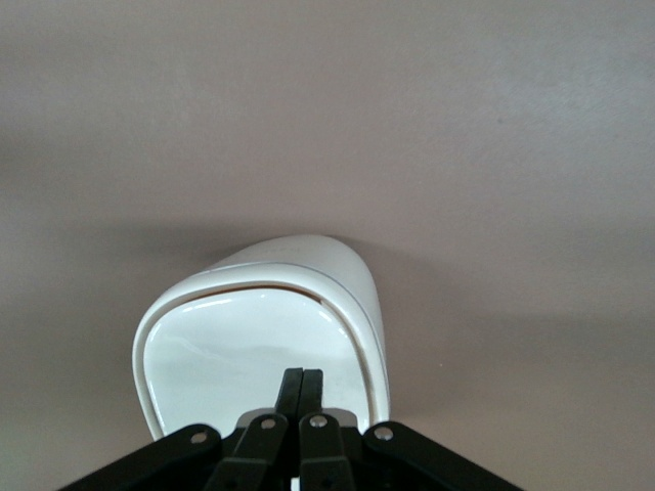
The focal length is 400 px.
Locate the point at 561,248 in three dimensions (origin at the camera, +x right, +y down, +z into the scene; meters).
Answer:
(0.169, 0.001, 0.289)

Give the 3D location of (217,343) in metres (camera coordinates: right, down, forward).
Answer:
(-0.054, 0.046, 0.186)

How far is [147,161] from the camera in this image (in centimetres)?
31.2

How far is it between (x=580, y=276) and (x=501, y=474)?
0.592ft

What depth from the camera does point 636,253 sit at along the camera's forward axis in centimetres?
28.3

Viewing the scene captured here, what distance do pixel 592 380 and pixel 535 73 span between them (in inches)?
9.28

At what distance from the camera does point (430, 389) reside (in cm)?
32.3

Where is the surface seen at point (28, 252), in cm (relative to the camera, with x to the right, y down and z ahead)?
(-26.6, 0.5, 34.1)

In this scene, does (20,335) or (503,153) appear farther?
(20,335)

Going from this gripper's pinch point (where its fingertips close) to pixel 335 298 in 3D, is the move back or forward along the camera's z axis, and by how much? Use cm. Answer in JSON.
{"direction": "forward", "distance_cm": 2.3}

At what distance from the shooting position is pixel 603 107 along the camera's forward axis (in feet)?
0.878

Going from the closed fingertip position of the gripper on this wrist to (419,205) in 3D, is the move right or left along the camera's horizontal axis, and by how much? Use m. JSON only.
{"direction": "right", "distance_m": 0.075}

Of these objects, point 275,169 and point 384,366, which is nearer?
point 384,366

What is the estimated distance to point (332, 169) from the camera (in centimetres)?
29.7

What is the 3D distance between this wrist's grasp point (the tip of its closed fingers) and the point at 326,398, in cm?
3.5

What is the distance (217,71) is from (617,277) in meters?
0.334

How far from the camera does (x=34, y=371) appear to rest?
1.201 feet

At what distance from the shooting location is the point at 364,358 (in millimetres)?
181

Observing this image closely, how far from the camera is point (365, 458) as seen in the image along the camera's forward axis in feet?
0.330

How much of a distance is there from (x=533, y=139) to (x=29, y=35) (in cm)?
38.8

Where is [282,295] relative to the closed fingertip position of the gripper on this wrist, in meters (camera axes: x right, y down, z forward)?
(-0.012, -0.032, 0.019)

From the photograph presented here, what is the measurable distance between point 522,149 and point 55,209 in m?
0.374

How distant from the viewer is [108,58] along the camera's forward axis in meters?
0.300

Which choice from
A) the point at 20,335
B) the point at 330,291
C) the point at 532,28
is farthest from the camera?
the point at 20,335

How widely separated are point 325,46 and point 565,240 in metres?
0.224

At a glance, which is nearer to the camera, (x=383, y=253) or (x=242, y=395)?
(x=242, y=395)

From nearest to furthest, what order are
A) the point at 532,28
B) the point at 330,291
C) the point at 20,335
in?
1. the point at 330,291
2. the point at 532,28
3. the point at 20,335
